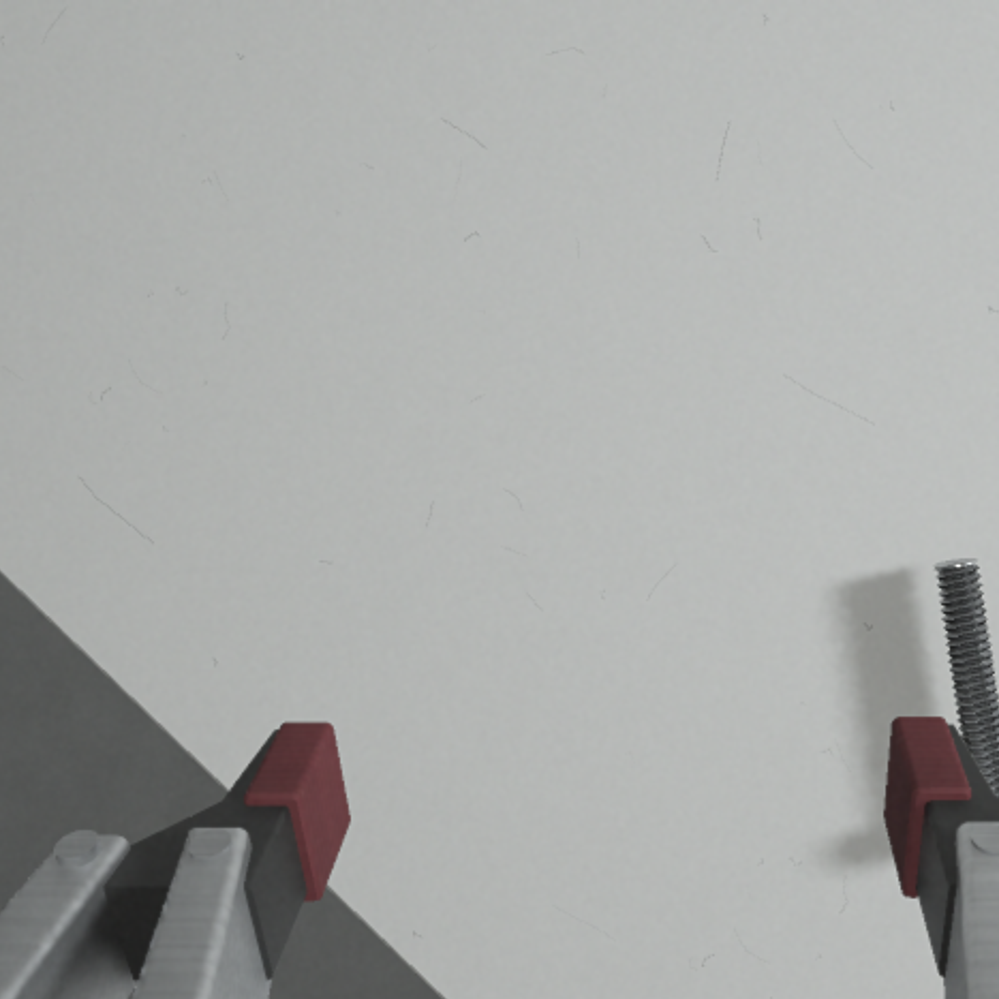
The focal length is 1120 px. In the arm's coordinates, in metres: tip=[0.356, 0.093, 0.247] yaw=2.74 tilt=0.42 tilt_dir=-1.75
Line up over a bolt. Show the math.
Bolt: pixel (976, 674)
Where the gripper would land: (710, 607)
Error right in the picture ~ 0.071 m
Error up in the picture ~ -0.016 m
Picture right, in the arm's axes = (cos(yaw), sin(yaw)) = (cos(2.74), sin(2.74)) = (-0.920, 0.391)
Picture up, in the arm's axes = (-sin(yaw), cos(yaw)) = (-0.391, -0.920)
Move = error right * picture right + error up * picture up = 0.071 * (-0.920, 0.391) + (-0.016) * (-0.391, -0.920) = (-0.059, 0.042) m
Goal = tip + move = (0.356, 0.093) + (-0.059, 0.042) = (0.297, 0.135) m
Length of the move = sqrt((-0.059)**2 + 0.042**2) = 0.072 m
Lined up to begin with (within 0.02 m)? 0.072 >= 0.02, so no
